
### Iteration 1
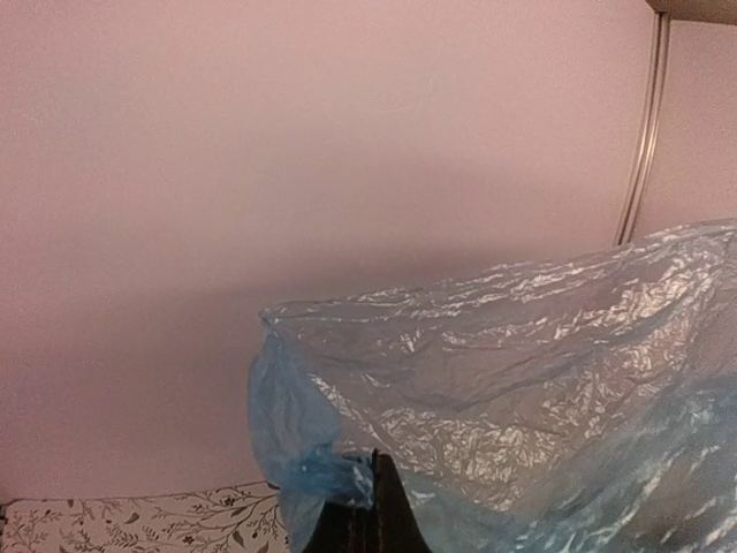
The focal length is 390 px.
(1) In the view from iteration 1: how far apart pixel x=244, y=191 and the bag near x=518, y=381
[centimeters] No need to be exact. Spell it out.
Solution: Thirty-one centimetres

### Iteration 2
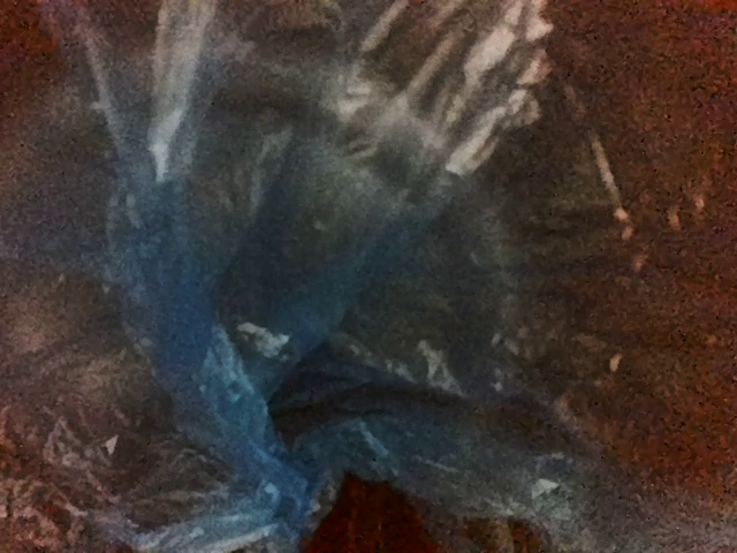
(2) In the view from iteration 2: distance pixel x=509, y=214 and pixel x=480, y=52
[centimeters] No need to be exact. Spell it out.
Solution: Five centimetres
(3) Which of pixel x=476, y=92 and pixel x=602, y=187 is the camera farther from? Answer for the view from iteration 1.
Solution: Pixel x=602, y=187
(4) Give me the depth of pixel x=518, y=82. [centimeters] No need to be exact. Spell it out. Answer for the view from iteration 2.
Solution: Ten centimetres
